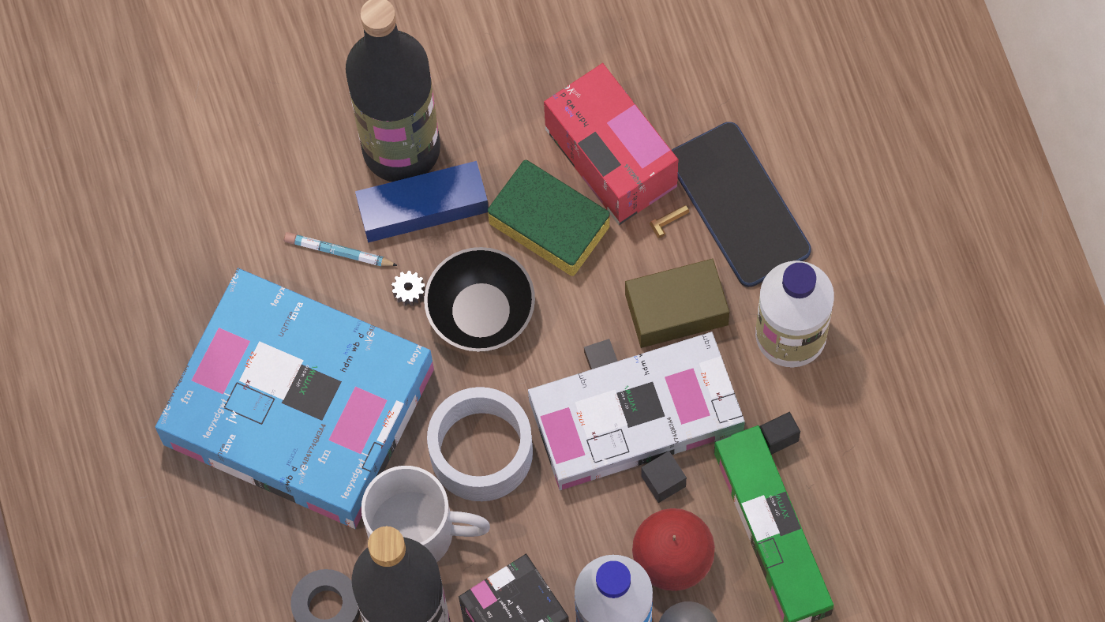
**Compute the depth of the block at (600, 354) in camera coordinates. (Unit: meters)**
Estimated at 2.89 m.

**depth from camera for the bowl at (479, 299)
(Unit: meters)**
Roughly 2.92 m.

**Say the depth of the bottle at (392, 97). (Unit: meters)**
2.79 m, roughly.

**the camera and the spot at pixel (348, 356) more than 1.7 m apart?**
yes

**Compute the norm of the vector from the bowl at (479, 299) to the block at (600, 354). (Unit: meters)**
My estimate is 0.13 m.

**How far is the spot at pixel (539, 350) away from the bottle at (392, 97) (meters)?**
About 0.29 m, straight-line.

**I'm wondering how far the spot at pixel (799, 11) is from the spot at pixel (348, 356). (Unit: meters)**
Straight line: 0.57 m.

**Guess how far the spot at pixel (153, 103) is from the lens. (Unit: meters)**
Roughly 3.00 m from the viewpoint.

